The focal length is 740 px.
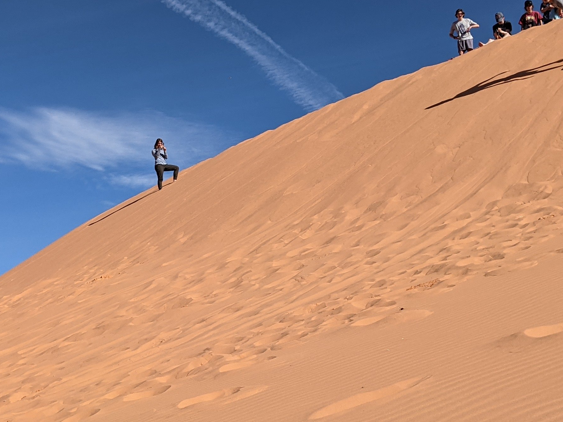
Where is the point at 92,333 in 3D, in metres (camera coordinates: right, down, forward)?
(-2.39, 1.55, 9.17)

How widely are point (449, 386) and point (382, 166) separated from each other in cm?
840

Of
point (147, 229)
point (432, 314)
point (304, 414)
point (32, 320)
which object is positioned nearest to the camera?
point (304, 414)

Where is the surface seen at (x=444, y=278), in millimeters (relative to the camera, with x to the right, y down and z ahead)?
(1447, 609, 6972)

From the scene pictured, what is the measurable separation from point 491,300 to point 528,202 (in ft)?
11.4

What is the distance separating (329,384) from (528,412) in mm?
1556

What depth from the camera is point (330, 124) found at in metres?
16.1

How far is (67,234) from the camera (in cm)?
1980

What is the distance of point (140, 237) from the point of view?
1532cm

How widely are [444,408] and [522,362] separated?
2.21 feet

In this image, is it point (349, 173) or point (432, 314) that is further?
point (349, 173)

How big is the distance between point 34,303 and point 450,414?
11.1 m

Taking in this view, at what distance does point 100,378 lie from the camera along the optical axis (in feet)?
22.5

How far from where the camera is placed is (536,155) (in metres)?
10.3

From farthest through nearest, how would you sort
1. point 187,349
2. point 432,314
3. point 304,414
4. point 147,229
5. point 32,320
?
point 147,229
point 32,320
point 187,349
point 432,314
point 304,414

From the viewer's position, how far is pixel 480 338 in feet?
16.3

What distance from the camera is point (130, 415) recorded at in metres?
5.40

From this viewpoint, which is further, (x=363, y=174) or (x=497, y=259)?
(x=363, y=174)

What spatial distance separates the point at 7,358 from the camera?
9.24 meters

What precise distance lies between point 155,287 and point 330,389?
6.50 metres

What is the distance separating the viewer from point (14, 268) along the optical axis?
1885cm

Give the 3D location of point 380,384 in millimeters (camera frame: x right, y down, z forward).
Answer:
(569, 1029, 4554)

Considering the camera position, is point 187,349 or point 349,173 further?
point 349,173
